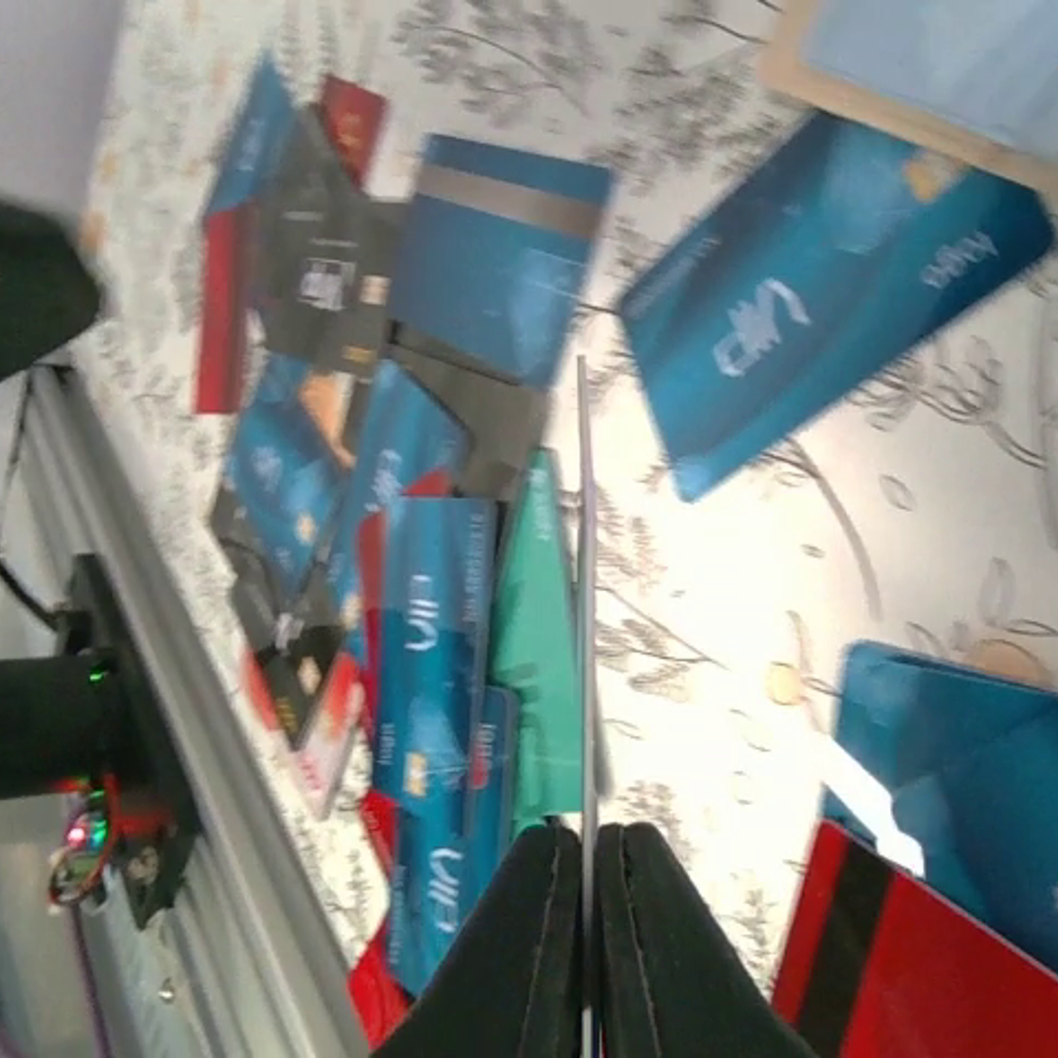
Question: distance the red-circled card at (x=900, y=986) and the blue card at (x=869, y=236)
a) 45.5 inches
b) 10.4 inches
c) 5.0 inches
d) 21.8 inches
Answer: c) 5.0 inches

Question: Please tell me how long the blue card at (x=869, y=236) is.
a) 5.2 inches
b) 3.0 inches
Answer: b) 3.0 inches

